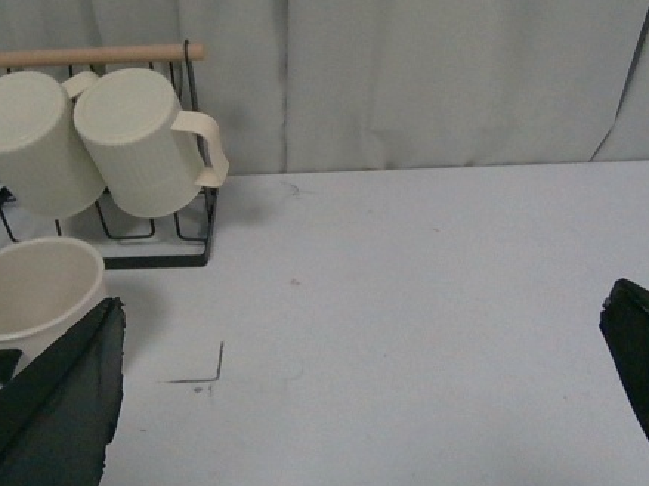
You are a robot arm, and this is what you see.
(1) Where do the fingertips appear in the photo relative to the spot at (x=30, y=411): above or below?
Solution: above
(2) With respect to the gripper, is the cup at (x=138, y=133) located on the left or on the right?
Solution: left
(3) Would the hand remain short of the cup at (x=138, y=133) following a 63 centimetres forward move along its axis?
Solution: no
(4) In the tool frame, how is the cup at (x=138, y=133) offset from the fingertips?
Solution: 11.5 centimetres left / 11.3 centimetres down / 28.9 centimetres forward
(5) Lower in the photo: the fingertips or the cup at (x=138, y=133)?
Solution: the fingertips
